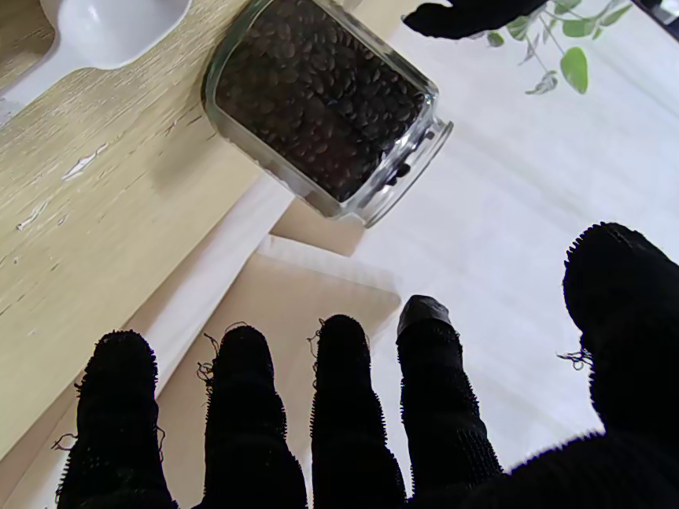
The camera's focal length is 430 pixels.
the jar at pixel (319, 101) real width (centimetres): 14.1
